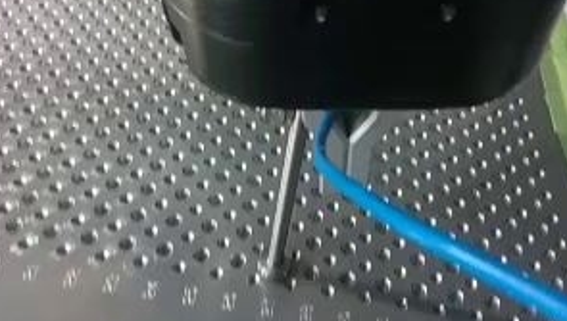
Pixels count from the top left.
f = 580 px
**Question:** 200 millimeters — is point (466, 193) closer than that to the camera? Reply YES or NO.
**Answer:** NO.

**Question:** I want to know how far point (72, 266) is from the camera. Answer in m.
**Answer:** 0.302 meters.

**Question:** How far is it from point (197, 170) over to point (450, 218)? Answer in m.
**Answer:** 0.159 meters.

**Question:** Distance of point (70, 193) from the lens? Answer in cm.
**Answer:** 33.6 centimeters.

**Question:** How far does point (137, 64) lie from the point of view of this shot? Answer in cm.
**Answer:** 43.3 centimeters.

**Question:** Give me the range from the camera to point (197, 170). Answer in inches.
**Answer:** 14.2 inches.

